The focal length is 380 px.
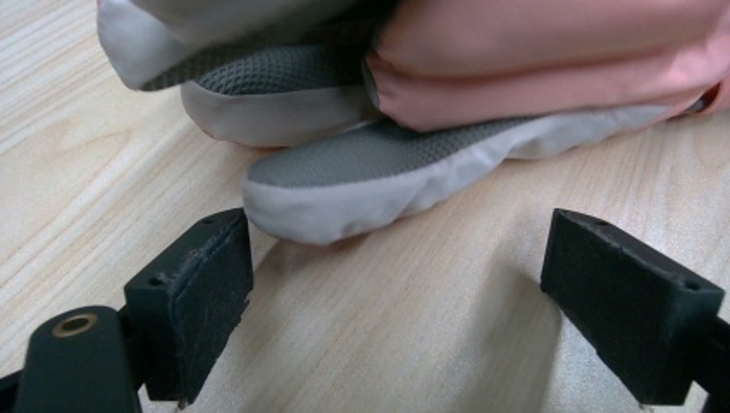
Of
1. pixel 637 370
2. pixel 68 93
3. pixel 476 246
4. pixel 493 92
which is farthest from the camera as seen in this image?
pixel 68 93

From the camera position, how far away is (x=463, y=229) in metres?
0.112

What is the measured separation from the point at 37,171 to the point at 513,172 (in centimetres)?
15.5

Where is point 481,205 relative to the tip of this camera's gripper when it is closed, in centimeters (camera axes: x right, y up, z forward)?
(2.6, 0.8, 0.2)

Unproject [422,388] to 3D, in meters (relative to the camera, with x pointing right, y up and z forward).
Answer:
(0.014, -0.045, 0.092)

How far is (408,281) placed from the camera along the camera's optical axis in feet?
0.344

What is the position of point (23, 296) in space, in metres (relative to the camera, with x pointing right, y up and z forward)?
(-0.093, -0.025, 0.101)

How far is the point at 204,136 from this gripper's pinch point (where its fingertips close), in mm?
73

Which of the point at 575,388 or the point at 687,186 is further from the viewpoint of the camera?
the point at 687,186

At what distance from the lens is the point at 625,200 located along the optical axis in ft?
0.385

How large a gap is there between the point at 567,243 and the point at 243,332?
8.2cm

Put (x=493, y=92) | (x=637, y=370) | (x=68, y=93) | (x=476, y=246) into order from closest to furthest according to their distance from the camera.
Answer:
(x=637, y=370), (x=493, y=92), (x=476, y=246), (x=68, y=93)

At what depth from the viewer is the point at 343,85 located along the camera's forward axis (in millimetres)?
101

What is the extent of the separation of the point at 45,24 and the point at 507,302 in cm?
20.5

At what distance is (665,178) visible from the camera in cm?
12.2

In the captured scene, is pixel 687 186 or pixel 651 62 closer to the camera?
pixel 651 62

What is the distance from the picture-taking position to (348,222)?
0.088 m

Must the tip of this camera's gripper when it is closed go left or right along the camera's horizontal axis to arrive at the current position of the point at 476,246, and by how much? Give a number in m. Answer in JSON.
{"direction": "right", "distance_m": 0.023}

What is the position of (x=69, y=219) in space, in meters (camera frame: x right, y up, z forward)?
(-0.090, -0.004, 0.112)

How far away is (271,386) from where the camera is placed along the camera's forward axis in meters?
0.092

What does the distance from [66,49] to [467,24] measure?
159 mm

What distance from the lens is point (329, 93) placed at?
0.100 metres

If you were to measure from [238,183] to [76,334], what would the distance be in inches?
2.82

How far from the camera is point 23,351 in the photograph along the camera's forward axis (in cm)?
9.4

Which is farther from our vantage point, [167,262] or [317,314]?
[317,314]

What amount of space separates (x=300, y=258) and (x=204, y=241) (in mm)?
39

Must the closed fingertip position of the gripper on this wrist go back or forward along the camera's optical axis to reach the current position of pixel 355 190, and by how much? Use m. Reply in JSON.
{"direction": "back", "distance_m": 0.029}
